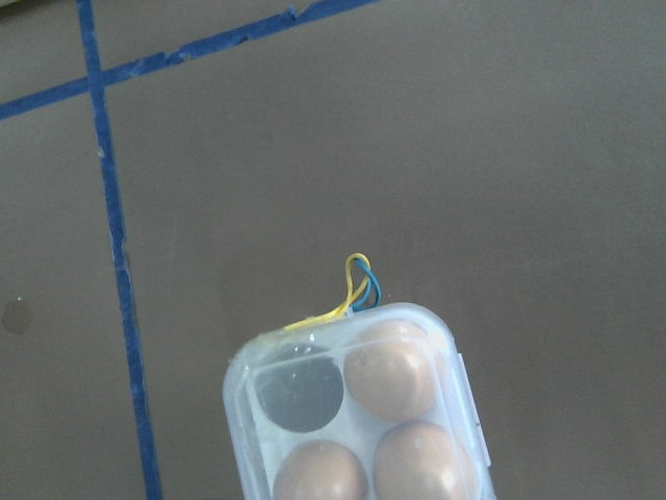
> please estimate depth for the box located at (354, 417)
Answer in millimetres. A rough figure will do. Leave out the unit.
229
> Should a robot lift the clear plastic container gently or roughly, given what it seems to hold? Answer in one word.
Gently
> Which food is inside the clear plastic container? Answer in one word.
Eggs
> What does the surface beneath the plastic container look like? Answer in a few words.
Brownish-grey with blue tape lines
